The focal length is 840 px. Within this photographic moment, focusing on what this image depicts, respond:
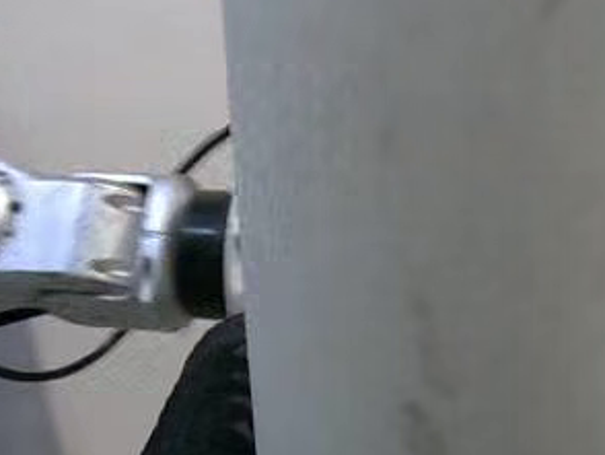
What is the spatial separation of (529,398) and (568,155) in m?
0.017

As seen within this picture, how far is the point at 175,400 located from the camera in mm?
75

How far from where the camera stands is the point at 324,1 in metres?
0.058

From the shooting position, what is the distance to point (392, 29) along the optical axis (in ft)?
0.187

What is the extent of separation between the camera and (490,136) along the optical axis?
56 millimetres

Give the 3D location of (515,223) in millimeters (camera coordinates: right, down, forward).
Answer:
(14, 0, 55)

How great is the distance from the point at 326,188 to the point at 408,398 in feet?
0.050

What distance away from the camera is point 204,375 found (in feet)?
0.249

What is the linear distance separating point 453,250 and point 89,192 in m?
0.261

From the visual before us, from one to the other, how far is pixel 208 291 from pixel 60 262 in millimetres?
53

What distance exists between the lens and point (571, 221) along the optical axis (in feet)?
0.183

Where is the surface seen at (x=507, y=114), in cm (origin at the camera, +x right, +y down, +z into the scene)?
(1.4, -0.8, 5.6)

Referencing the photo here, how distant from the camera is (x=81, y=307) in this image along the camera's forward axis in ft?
0.983

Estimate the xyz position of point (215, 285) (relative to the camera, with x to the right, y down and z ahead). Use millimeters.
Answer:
(-31, 21, 307)

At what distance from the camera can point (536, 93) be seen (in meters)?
0.056

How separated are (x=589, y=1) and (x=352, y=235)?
0.022m

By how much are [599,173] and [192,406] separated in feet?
0.127

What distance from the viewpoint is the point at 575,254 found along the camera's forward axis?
0.055 m
